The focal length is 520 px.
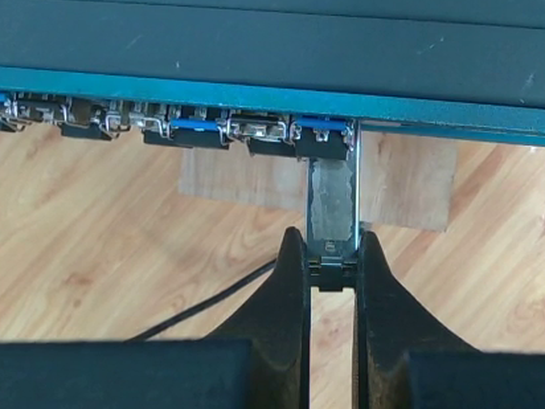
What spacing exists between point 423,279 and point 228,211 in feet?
0.56

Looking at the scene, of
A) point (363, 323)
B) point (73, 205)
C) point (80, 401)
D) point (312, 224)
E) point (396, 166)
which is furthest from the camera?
point (73, 205)

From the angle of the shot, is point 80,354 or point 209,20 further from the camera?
point 209,20

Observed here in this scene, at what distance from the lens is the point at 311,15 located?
0.10m

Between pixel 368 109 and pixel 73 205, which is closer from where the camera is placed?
pixel 368 109

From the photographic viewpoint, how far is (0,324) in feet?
1.65

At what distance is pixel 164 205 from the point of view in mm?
459

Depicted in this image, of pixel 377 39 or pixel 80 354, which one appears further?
pixel 377 39

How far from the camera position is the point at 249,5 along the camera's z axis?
10.7 cm

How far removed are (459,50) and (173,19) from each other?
0.06 meters

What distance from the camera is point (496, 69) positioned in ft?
0.31

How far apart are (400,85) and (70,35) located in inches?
2.83

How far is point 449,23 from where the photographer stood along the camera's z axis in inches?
3.83

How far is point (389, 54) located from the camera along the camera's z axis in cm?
10.0

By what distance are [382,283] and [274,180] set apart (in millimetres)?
324

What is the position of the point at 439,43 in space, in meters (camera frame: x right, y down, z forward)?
(0.033, -0.032, 0.098)

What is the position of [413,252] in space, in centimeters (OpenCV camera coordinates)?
(11.3, 3.8, 40.7)

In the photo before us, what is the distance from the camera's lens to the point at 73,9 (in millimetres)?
115

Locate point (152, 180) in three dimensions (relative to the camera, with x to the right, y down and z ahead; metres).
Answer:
(-0.102, -0.021, 0.460)

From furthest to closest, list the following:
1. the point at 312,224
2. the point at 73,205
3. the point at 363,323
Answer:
the point at 73,205 → the point at 312,224 → the point at 363,323

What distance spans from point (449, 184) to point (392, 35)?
30.9 centimetres

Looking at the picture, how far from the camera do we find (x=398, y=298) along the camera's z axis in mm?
94
